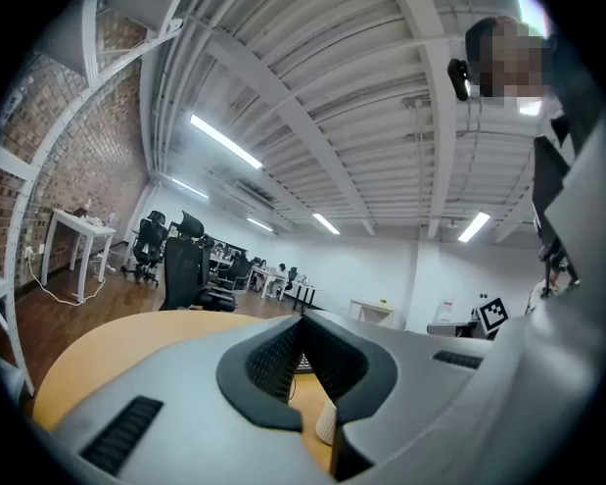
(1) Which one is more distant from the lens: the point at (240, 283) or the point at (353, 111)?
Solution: The point at (240, 283)
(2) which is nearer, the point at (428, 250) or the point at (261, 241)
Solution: The point at (428, 250)
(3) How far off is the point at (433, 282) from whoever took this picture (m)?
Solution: About 2.69m
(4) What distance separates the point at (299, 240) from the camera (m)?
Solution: About 5.25m
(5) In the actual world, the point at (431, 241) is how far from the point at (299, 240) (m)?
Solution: About 3.99m
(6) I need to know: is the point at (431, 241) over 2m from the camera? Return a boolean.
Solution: True
